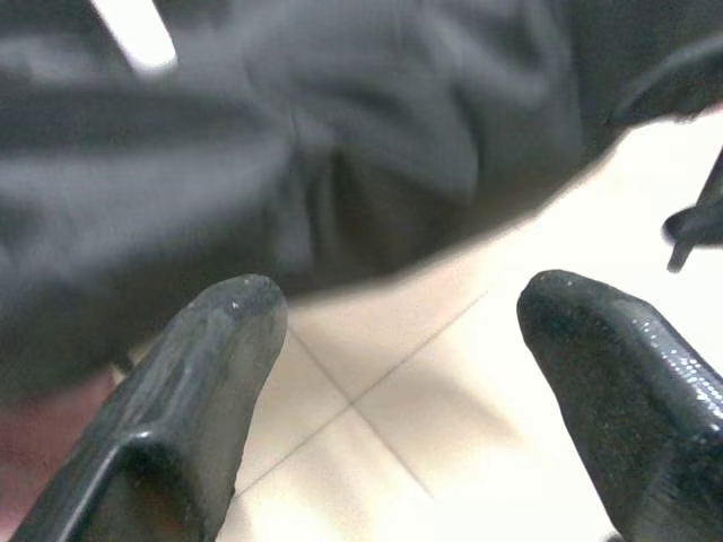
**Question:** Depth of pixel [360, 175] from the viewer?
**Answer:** The camera is separated from pixel [360, 175] by 0.194 meters.

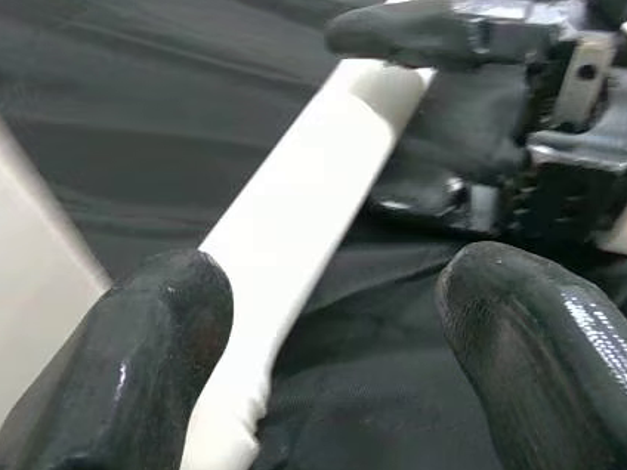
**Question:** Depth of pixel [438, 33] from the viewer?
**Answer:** The camera is separated from pixel [438, 33] by 0.195 meters.

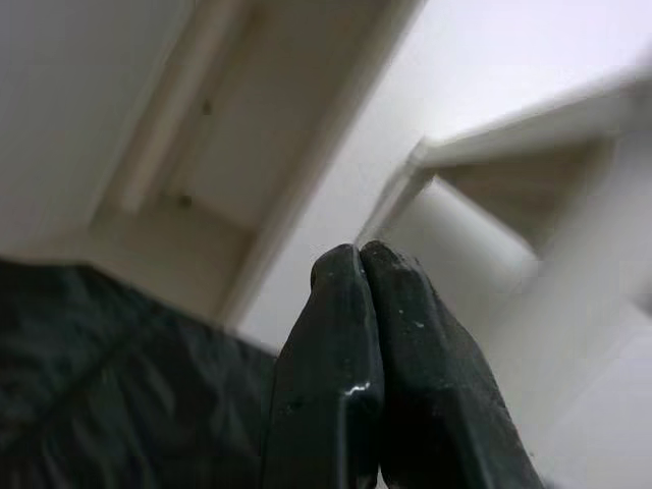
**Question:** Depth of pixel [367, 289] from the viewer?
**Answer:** The camera is separated from pixel [367, 289] by 0.071 meters.

